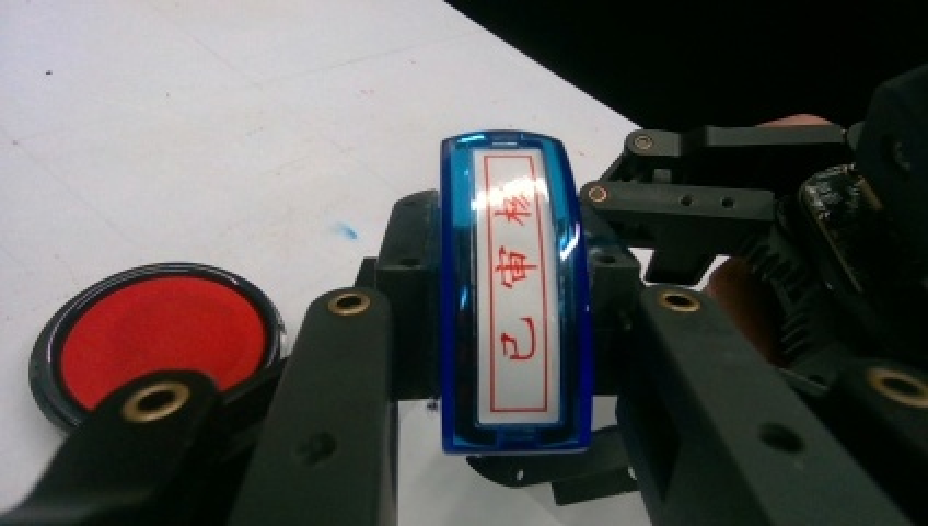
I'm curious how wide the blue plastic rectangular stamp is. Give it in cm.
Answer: 2.5
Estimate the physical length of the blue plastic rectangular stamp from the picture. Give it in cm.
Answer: 6.0
